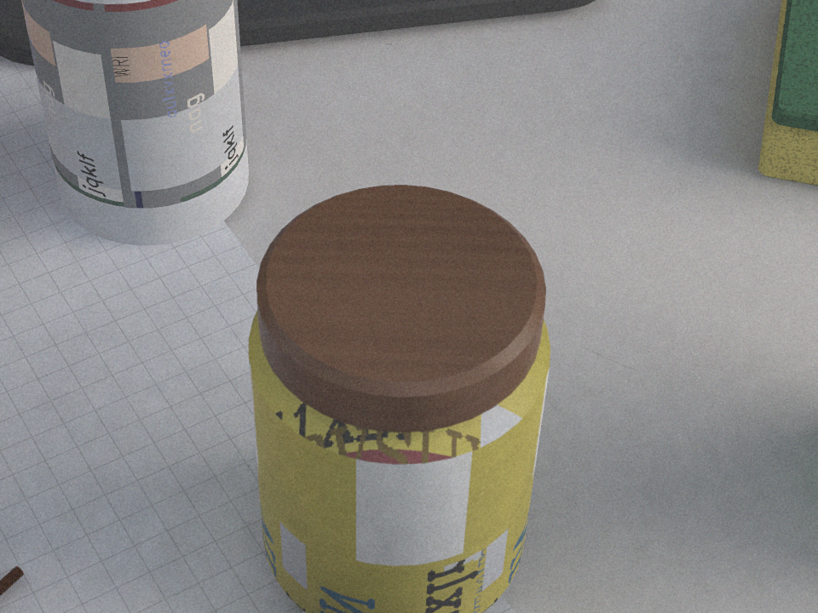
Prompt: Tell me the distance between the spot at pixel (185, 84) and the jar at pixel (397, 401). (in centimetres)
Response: It comes to 14.9 centimeters.

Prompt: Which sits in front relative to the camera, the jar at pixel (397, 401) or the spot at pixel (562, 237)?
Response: The jar at pixel (397, 401), I think.

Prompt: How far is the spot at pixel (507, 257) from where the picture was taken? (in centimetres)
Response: The spot at pixel (507, 257) sits about 31.7 centimeters away.

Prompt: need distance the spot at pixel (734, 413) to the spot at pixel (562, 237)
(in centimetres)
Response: It comes to 7.7 centimeters.

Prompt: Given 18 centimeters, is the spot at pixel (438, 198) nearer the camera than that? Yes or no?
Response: no

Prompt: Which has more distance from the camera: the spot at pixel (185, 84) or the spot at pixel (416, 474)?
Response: It would be the spot at pixel (185, 84).

